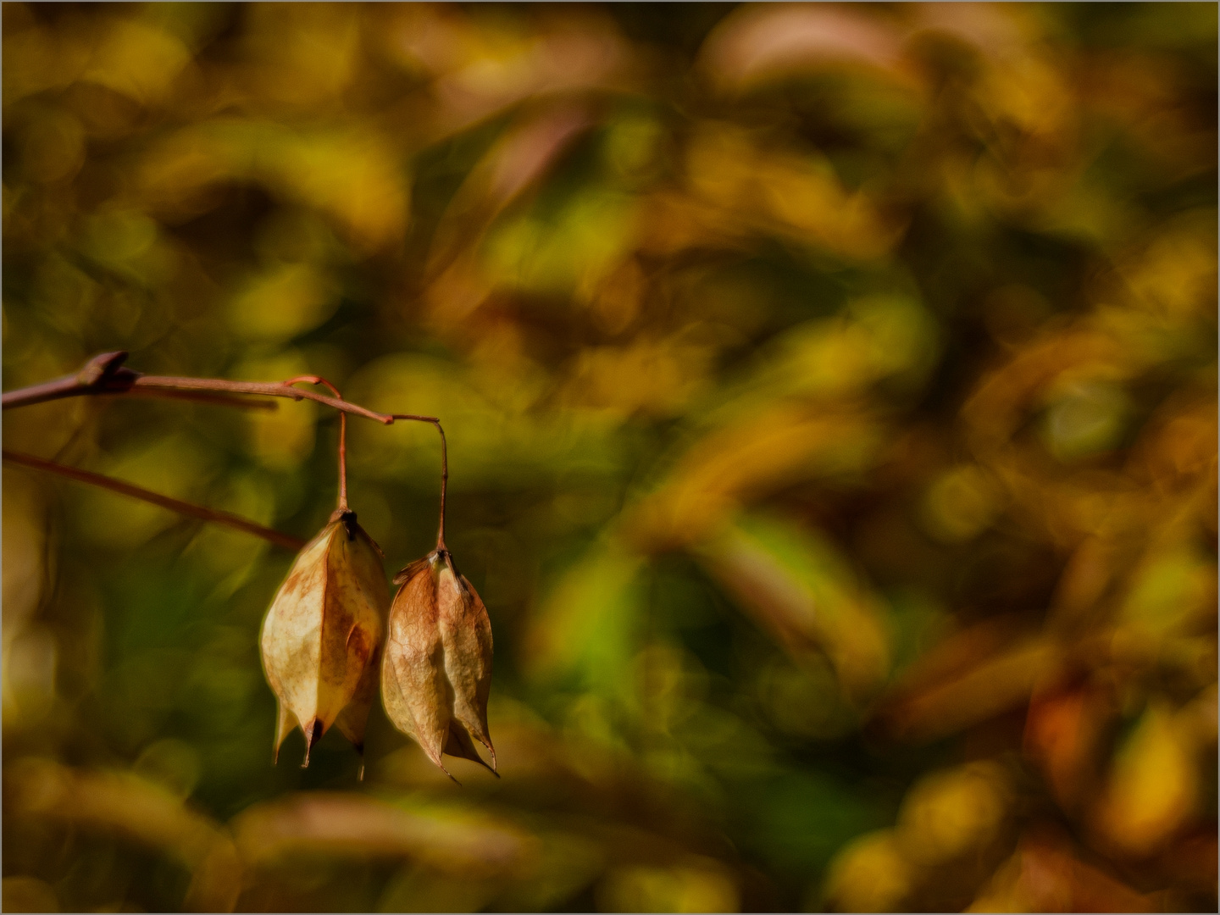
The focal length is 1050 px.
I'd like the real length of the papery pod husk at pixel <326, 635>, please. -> About 3.9 cm, I think.
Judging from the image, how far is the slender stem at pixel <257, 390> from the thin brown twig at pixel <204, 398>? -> Best guess: 4.3 cm.
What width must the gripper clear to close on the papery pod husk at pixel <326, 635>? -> 1.8 cm or so.
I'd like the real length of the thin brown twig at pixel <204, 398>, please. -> Estimated 2.6 cm.
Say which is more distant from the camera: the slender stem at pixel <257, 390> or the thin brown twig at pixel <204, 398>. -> Farther: the thin brown twig
